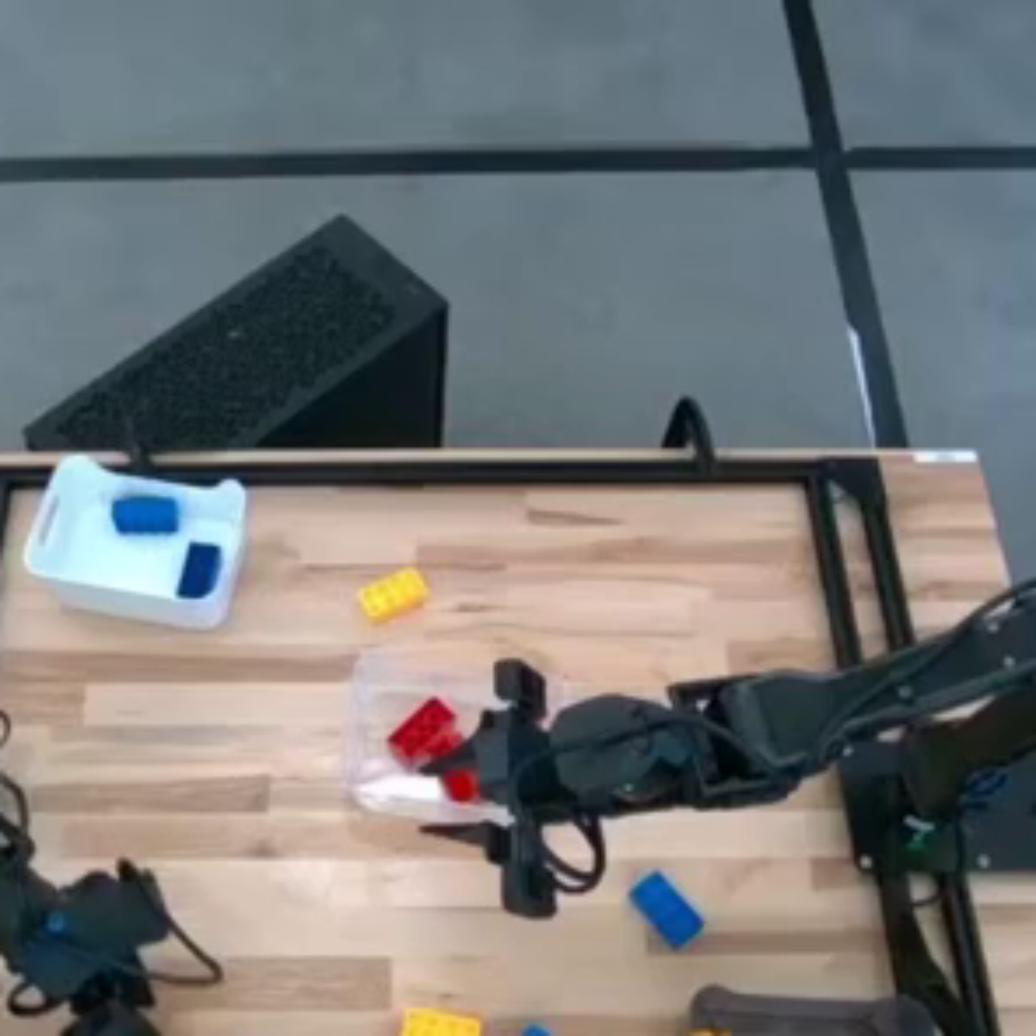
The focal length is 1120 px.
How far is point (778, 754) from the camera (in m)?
0.70
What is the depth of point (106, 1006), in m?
0.80
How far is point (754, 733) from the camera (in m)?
0.71
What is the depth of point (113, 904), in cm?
84.4
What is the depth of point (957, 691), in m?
0.67
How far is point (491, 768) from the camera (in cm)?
73.6
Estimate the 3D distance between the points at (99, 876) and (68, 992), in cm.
11.2
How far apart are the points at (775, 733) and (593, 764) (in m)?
0.12
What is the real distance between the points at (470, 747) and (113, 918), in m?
0.29
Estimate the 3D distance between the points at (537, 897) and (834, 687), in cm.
23.6
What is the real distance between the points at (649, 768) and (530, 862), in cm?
13.2
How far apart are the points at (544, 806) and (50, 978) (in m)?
0.34
